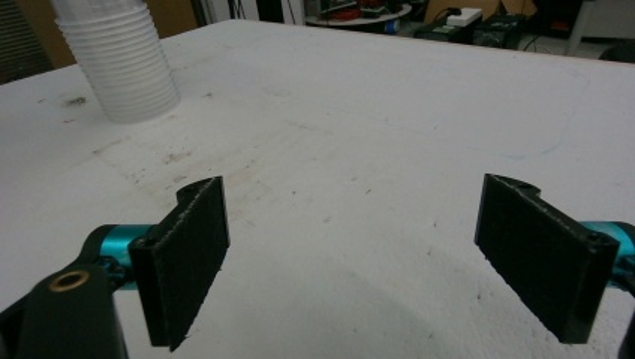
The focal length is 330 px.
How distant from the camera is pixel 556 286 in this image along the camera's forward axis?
2.71 inches

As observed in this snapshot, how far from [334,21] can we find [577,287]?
1.869m

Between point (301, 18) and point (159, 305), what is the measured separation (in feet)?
6.350

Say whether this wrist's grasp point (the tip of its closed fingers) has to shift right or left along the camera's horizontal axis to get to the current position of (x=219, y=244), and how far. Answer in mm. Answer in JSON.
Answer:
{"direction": "left", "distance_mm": 37}

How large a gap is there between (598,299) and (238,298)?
122 mm

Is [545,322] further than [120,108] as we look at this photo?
No

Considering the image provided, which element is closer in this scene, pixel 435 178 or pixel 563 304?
pixel 563 304

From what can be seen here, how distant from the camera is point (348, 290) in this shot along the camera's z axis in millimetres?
139

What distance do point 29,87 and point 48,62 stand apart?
67.4 cm

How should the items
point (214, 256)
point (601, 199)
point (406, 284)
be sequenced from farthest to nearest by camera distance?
point (601, 199), point (406, 284), point (214, 256)

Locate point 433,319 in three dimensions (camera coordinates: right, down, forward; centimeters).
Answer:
(4.6, 5.4, 12.6)

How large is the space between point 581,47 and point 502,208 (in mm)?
1814

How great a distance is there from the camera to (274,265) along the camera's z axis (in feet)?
0.505

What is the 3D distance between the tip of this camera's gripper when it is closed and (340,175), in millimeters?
91

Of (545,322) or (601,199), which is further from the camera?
(601,199)

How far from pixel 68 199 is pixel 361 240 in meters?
0.193

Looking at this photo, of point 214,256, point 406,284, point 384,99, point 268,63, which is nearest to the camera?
point 214,256

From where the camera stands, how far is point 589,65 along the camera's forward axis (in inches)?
11.82

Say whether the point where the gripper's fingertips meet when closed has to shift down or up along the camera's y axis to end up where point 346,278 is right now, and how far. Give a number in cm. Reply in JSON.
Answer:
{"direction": "down", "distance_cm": 3.6}

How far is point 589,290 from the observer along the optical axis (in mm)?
63

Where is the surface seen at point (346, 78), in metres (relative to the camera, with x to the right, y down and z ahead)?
(0.031, -0.103, 0.329)

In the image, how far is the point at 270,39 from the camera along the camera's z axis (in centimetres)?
47.6

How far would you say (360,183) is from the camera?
0.195 m

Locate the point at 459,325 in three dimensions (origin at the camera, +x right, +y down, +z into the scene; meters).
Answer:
(0.054, 0.055, 0.123)

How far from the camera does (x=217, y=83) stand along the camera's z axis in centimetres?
35.6

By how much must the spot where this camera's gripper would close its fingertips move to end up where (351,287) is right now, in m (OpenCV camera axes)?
(0.006, 0.038, 0.028)

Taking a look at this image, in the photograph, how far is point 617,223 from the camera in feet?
0.243
